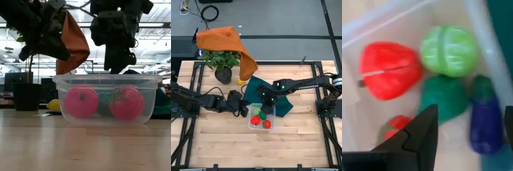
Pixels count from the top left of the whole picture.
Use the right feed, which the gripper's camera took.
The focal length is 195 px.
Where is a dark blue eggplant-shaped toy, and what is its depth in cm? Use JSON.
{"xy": [485, 123], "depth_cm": 17.4}
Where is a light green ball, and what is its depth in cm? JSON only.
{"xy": [448, 51], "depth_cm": 16.5}
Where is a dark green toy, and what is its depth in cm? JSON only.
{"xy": [443, 93], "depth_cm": 17.3}
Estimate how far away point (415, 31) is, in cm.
22.0
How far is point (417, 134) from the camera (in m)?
0.070
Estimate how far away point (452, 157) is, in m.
0.222
